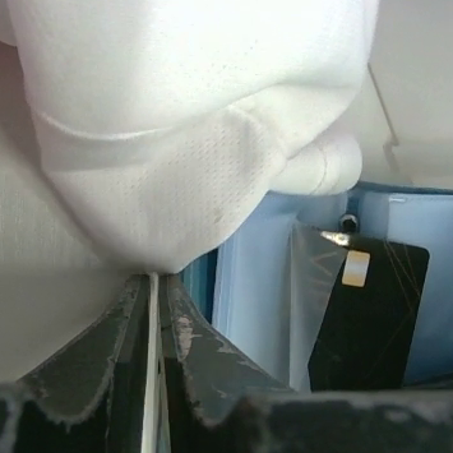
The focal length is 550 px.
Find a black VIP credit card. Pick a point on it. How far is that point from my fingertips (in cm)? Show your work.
Where the fingertips would meet: pixel (149, 286), depth ~ 14.9 cm
Black VIP credit card: pixel (371, 311), depth ~ 16.5 cm
Forward = object depth - fingertip depth = 16.5 - 14.9 = 1.6 cm
Right of the fingertips ~ 6.6 cm
Down from the fingertips ~ 1.0 cm
Distance = sqrt(forward**2 + right**2 + down**2) = sqrt(1.6**2 + 6.6**2 + 1.0**2) = 6.9 cm
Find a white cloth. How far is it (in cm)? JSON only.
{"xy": [183, 18], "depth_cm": 9.0}
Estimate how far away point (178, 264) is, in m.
0.131
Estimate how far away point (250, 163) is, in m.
0.117
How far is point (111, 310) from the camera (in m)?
0.112
